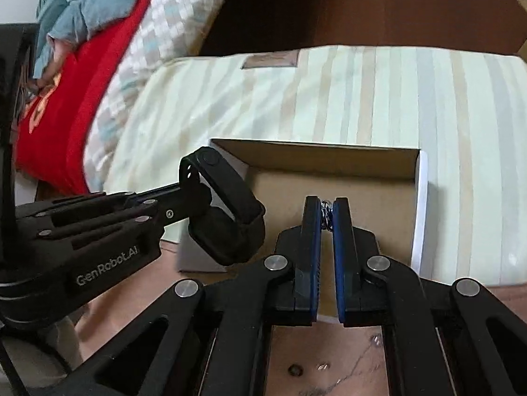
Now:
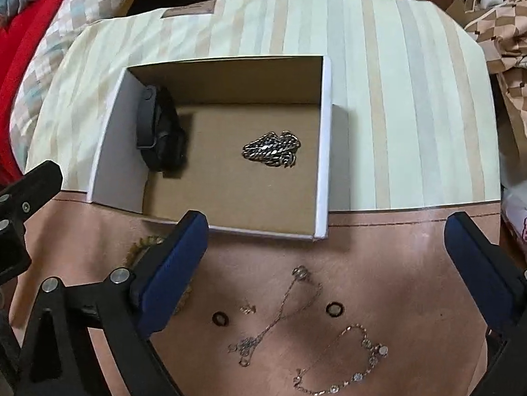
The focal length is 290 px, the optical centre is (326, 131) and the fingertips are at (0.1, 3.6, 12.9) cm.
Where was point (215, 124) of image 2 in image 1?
[303, 193]
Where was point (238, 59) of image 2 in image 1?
[335, 146]
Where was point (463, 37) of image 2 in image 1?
out of view
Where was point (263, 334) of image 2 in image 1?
[334, 386]
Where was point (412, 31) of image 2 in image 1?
[503, 97]
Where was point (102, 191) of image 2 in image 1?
[191, 258]
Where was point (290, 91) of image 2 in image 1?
[381, 169]
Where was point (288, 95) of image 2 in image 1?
[379, 172]
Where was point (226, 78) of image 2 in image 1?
[319, 156]
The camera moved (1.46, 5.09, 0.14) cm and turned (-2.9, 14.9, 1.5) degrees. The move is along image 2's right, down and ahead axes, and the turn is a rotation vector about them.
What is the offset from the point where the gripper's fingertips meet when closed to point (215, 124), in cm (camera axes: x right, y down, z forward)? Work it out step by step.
In image 1: (303, 193)
Lens distortion: small
Corrected for the turn = (303, 193) rotated by (2.9, -14.9, -1.5) degrees = (226, 182)
Disparity in y = 182 - 124 = 58 px
Pixels from centre = 182 - 131 = 51 px
Depth = (focal length · move down - pixels from centre · move ahead) / disparity = (290 · 5.09 - 51 · 0.14) / 58 = (1476.1 - 7.14) / 58 = 1468.96 / 58 = 25.3 cm
Right of the camera ≈ -10.2 cm
Down from the camera ≈ -0.7 cm
From the fingertips = (right, down, depth) - fingertips = (-10.2, -0.7, 25.3) - (0.1, 3.6, 12.9) = (-10.3, -4.3, 12.4) cm
Between the fingers? no
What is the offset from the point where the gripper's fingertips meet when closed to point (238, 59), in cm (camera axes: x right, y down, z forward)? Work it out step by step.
In image 1: (335, 146)
Lens distortion: small
Corrected for the turn = (335, 146) rotated by (2.9, -14.9, -1.5) degrees = (259, 132)
Disparity in y = 132 - 59 = 73 px
Pixels from centre = 132 - 131 = 1 px
Depth = (focal length · move down - pixels from centre · move ahead) / disparity = (290 · 5.09 - 1 · 0.14) / 73 = (1476.1 - 0.14) / 73 = 1475.96 / 73 = 20.2 cm
Right of the camera ≈ -6.5 cm
Down from the camera ≈ -5.3 cm
From the fingertips = (right, down, depth) - fingertips = (-6.5, -5.3, 20.2) - (0.1, 3.6, 12.9) = (-6.6, -8.9, 7.3) cm
Between the fingers? no
